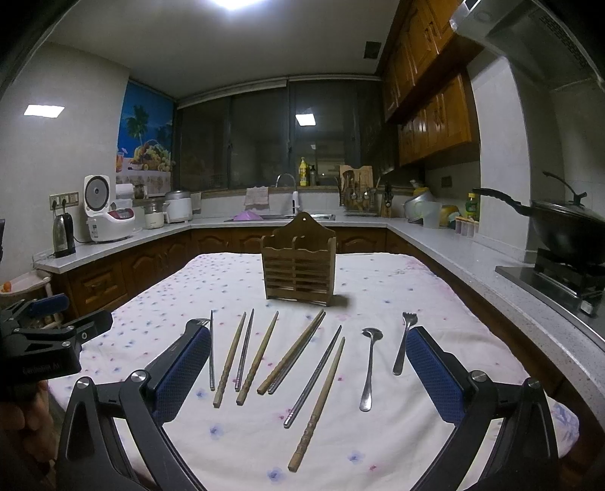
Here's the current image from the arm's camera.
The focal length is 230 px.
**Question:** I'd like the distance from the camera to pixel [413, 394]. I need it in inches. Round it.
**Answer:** Roughly 9 in.

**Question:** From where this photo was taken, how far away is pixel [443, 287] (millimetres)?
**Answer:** Roughly 523 mm.

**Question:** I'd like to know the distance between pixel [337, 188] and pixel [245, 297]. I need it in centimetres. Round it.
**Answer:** Roughly 164 cm.

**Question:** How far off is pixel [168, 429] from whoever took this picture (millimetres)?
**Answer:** Roughly 165 mm.

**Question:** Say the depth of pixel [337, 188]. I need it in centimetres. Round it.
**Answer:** Roughly 194 cm.

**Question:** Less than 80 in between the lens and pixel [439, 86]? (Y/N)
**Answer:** Y.

